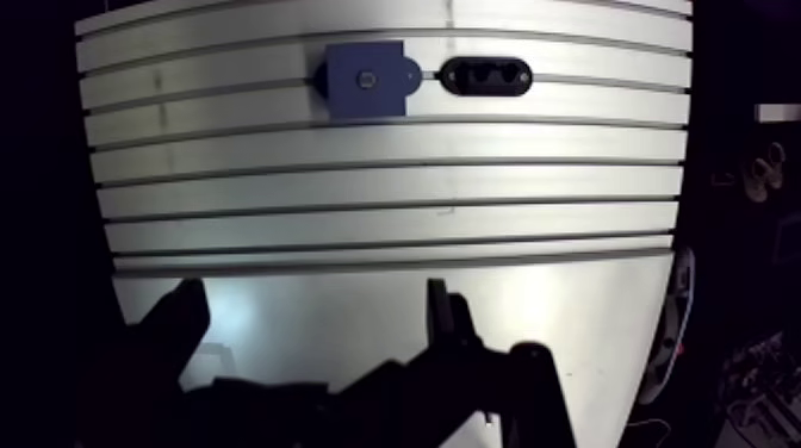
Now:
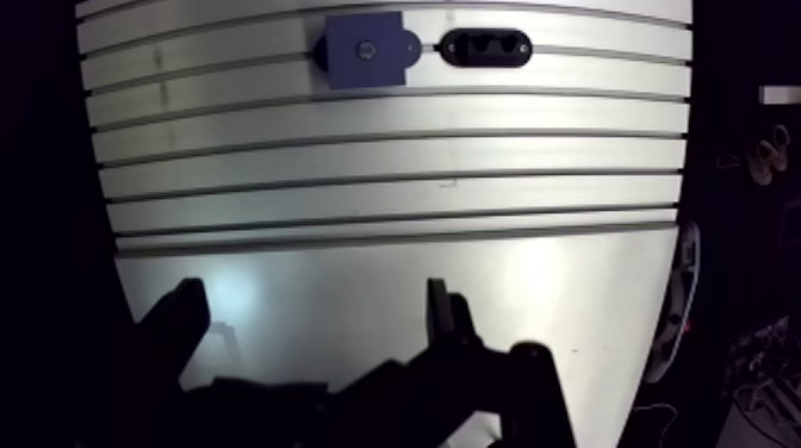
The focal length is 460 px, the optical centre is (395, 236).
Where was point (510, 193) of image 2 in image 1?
[508, 221]
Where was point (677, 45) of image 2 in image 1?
[678, 74]
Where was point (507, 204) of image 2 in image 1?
[505, 232]
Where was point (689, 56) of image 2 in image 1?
[688, 84]
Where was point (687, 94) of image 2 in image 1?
[685, 122]
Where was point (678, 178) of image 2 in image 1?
[675, 204]
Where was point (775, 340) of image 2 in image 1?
[768, 355]
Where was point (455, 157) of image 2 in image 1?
[455, 185]
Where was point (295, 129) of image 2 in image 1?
[294, 155]
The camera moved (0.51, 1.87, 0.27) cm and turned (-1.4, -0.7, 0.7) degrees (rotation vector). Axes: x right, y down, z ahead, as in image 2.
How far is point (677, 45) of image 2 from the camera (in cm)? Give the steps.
In image 1: (678, 74)
Lens distortion: too large to triangulate
Estimated depth: about 46.9 cm
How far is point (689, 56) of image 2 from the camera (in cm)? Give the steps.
In image 1: (688, 84)
Lens distortion: too large to triangulate
Estimated depth: about 47.5 cm
